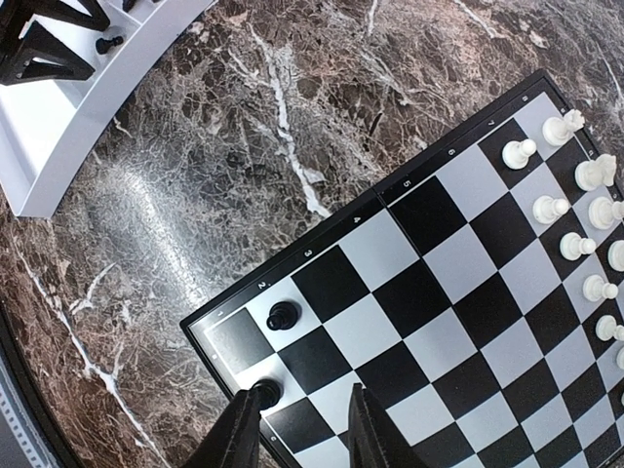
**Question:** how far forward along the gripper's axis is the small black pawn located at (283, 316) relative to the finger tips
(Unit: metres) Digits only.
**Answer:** 0.073

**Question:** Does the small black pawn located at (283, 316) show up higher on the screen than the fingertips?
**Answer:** yes

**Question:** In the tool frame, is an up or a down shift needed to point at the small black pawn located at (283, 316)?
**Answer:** down

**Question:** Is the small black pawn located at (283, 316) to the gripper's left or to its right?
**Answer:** left

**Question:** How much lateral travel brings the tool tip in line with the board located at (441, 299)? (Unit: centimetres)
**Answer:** right: 7.3

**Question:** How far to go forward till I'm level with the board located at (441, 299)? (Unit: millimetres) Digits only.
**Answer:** 73

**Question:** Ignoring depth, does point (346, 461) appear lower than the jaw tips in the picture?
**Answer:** yes

